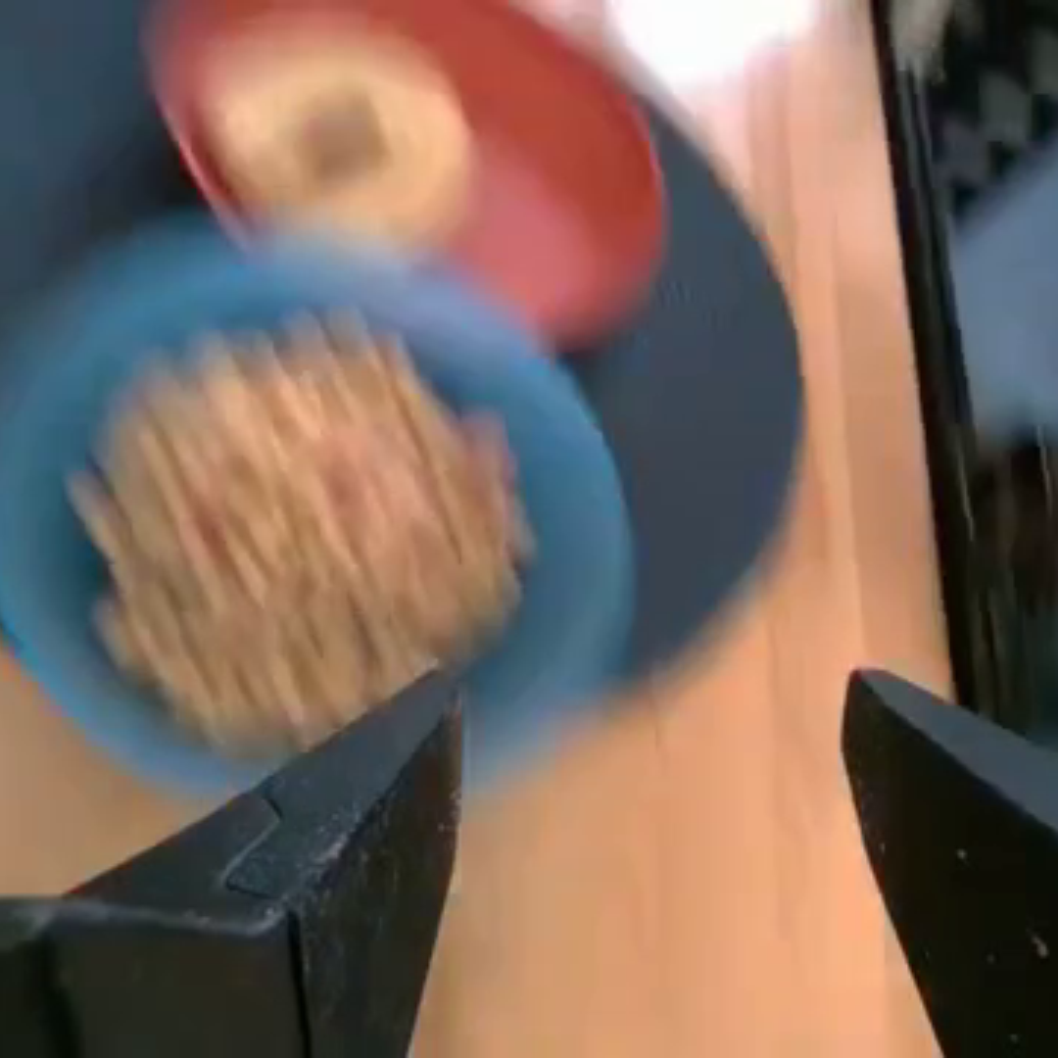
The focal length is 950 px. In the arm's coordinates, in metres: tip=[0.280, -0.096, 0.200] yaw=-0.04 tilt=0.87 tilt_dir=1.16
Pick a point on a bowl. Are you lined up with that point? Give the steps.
Bowl: at (307, 530)
Going straight down, the gripper lands at: (319, 880)
Error right in the image ≈ -0.022 m
Error up in the image ≈ 0.092 m
Image right, in the arm's axes = (cos(yaw), sin(yaw)) = (cos(-0.04), sin(-0.04)) = (0.999, -0.040)
Image up, in the arm's axes = (-sin(yaw), cos(yaw)) = (0.040, 0.999)
Move = error right × image right + error up × image up = -0.022 × (0.999, -0.040) + 0.092 × (0.040, 0.999) = (-0.018, 0.093) m
Target = tip + move = (0.280, -0.096) + (-0.018, 0.093) = (0.262, -0.003) m
Length of the move = √((-0.018)² + 0.093²) = 0.095 m
Lined up (within 0.02 m)? 0.095 ≥ 0.02, so no
